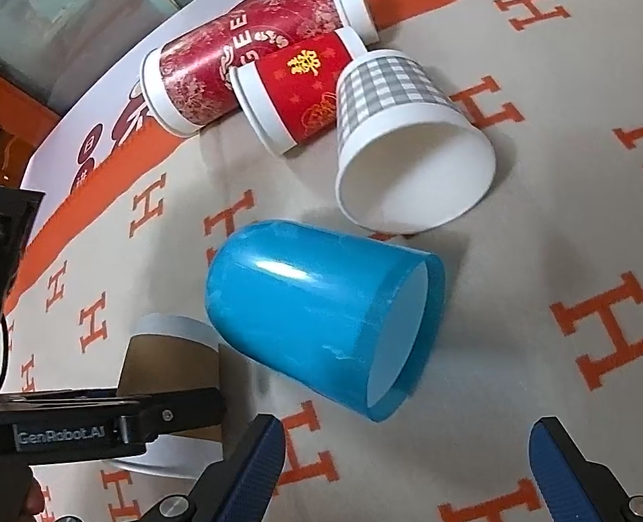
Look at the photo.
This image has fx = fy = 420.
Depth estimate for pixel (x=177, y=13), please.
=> Approximately 55.7 centimeters.
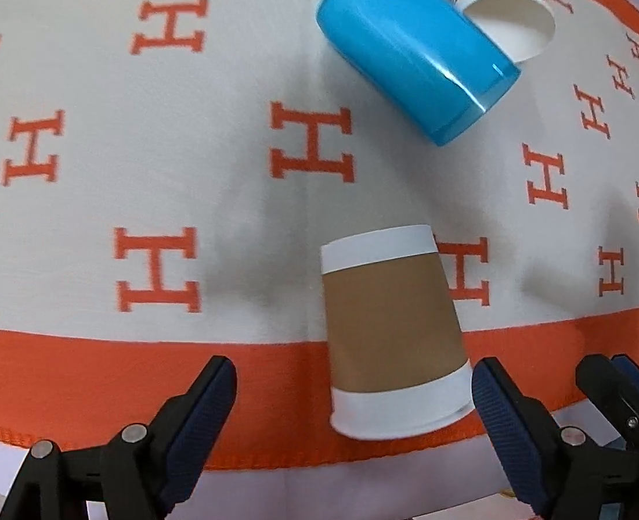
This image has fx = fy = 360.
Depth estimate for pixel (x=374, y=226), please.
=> Approximately 20.0 centimeters.
